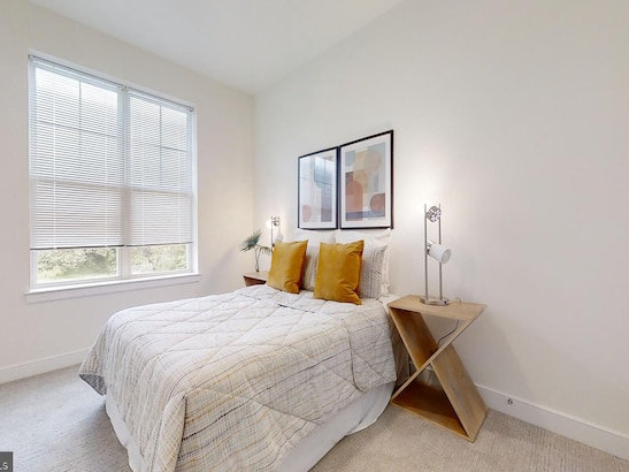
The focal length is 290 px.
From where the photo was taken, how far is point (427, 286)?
218cm

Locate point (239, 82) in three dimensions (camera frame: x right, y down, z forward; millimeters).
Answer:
(-969, -1972, 3605)

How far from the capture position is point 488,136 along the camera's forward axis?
6.59 ft

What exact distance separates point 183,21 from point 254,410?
313 cm

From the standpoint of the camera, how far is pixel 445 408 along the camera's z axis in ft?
6.46

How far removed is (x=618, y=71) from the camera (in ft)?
5.19

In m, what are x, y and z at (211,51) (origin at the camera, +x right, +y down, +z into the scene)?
(-1.11, -1.96, 2.97)

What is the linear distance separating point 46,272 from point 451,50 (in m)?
3.84

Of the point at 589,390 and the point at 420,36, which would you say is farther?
the point at 420,36

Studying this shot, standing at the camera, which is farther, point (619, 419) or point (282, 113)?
point (282, 113)

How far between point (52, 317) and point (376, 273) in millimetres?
2810

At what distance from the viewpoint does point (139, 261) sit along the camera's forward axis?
10.0 ft

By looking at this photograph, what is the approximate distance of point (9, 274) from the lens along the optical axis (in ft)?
7.26

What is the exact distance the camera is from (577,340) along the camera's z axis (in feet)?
5.67

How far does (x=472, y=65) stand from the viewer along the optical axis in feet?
6.80

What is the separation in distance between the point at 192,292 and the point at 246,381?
2.51m

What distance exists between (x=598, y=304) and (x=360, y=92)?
2.33 m

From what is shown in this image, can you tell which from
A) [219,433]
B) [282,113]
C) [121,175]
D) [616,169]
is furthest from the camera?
[282,113]

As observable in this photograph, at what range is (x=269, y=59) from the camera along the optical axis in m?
3.14

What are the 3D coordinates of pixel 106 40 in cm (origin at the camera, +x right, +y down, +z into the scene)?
(-205, -192, 269)

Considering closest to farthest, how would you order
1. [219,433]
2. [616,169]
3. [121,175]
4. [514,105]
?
[219,433] → [616,169] → [514,105] → [121,175]

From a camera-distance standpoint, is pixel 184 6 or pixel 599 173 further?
pixel 184 6

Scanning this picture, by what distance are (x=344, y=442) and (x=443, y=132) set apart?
2188mm
